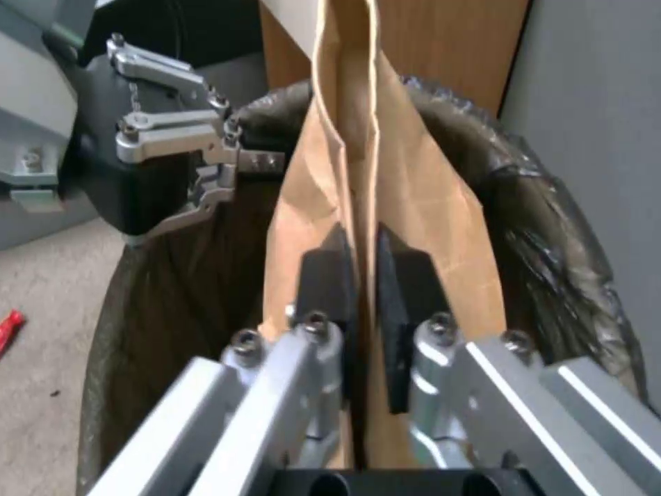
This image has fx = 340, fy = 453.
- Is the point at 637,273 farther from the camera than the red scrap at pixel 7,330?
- Nope.
